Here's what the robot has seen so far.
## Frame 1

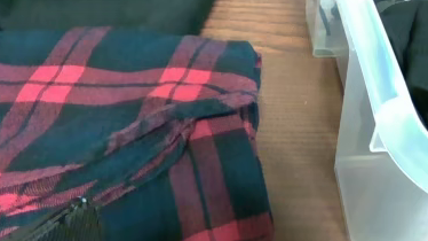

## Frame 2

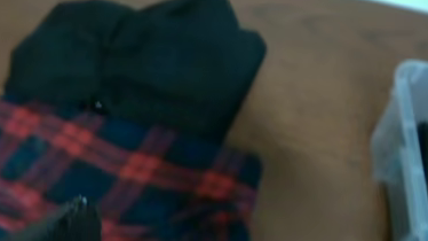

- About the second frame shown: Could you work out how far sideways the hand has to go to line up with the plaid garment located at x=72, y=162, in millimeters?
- Left 204mm
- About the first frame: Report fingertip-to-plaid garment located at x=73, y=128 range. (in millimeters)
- About 153mm
